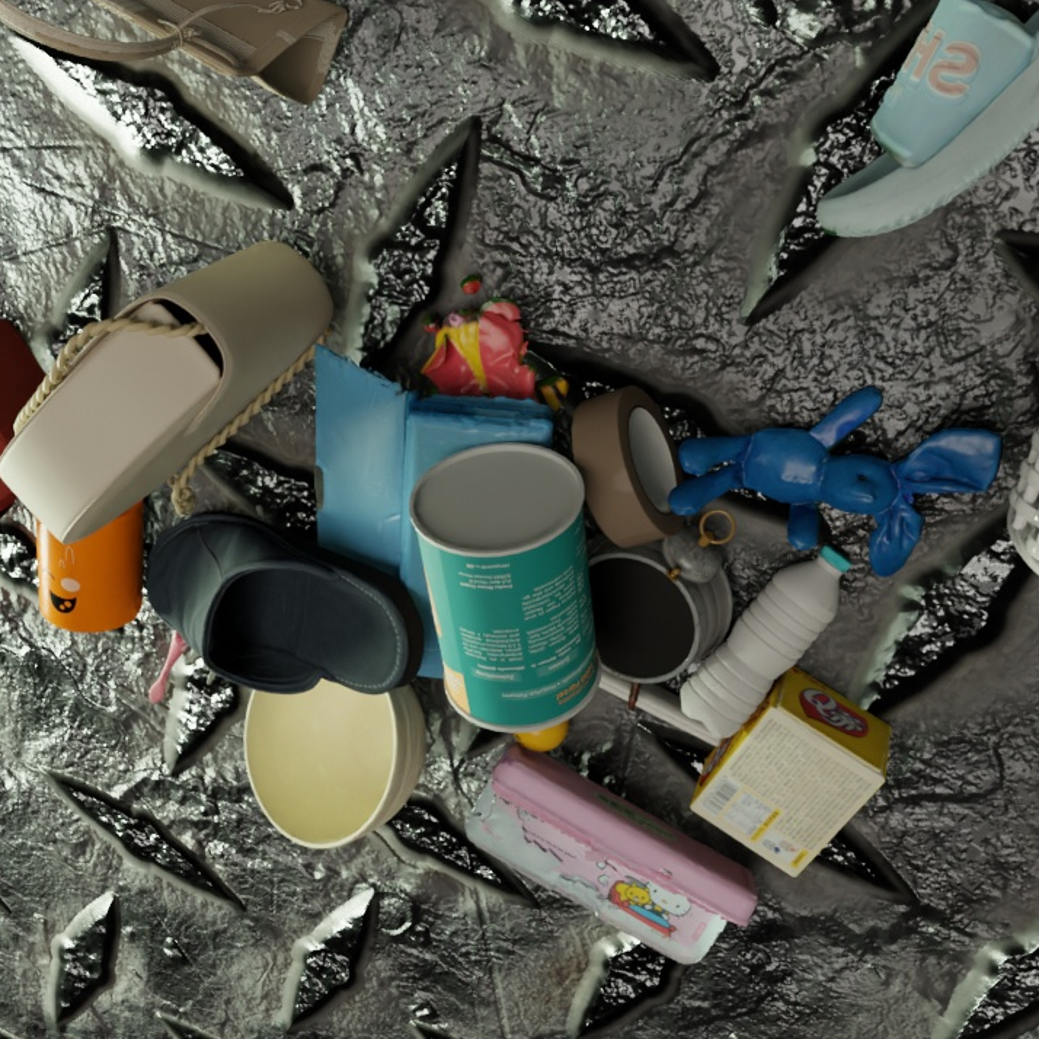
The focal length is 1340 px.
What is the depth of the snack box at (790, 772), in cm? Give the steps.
Endpoints: (856, 705), (734, 839)
Actual span ≈ 11.8 cm
Span in pixels = √((856 − 734)² + (839 − 705)²) = 181 px
Depth = focal length × actual span ÷ span in pixels = 1340 × 11.8 ÷ 181 = 87.4 cm
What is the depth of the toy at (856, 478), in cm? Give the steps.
Endpoints: (669, 505), (1001, 442)
Actual span ≈ 19.7 cm
Span in pixels = √((1001 − 669)² + (505 − 442)²) = 338 px
Depth = focal length × actual span ÷ span in pixels = 1340 × 19.7 ÷ 338 = 78.1 cm
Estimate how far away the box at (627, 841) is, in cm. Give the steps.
Endpoints: (489, 779), (745, 924)
Actual span ≈ 21.0 cm
Span in pixels = √((745 − 489)² + (924 − 779)²) = 294 px
Depth = focal length × actual span ÷ span in pixels = 1340 × 21.0 ÷ 294 = 95.7 cm
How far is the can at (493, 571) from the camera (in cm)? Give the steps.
Endpoints: (496, 443), (518, 735)
Actual span ≈ 17.4 cm
Span in pixels = √((518 − 496)² + (735 − 443)²) = 293 px
Depth = focal length × actual span ÷ span in pixels = 1340 × 17.4 ÷ 293 = 79.6 cm
